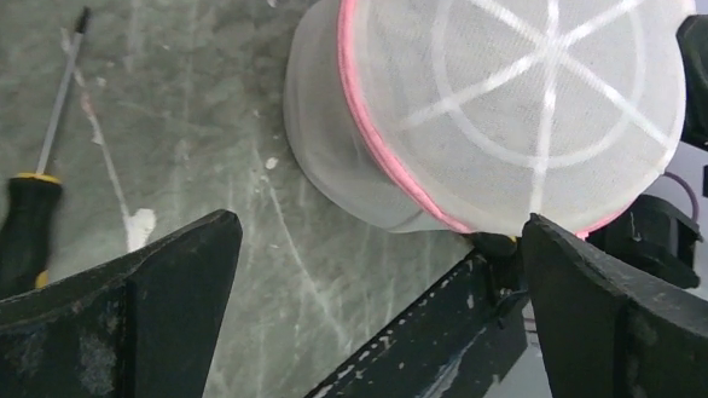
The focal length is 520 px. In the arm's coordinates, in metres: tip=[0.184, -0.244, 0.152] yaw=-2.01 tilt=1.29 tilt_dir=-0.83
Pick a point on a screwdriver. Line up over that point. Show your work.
Screwdriver: at (18, 249)
Spot straight below the gripper: (135, 237)
Error right in the image ≈ -0.049 m
Error up in the image ≈ -0.008 m
Image right, in the arm's axes = (cos(yaw), sin(yaw)) = (cos(-2.01), sin(-2.01)) = (-0.425, -0.905)
Image up, in the arm's axes = (-sin(yaw), cos(yaw)) = (0.905, -0.425)
Move = error right × image right + error up × image up = -0.049 × (-0.425, -0.905) + (-0.008) × (0.905, -0.425) = (0.014, 0.048) m
Goal = tip + move = (0.184, -0.244) + (0.014, 0.048) = (0.198, -0.196) m
Length of the move = √(0.014² + 0.048²) = 0.050 m
Lined up before the move (within 0.02 m)? 0.050 ≥ 0.02, so no
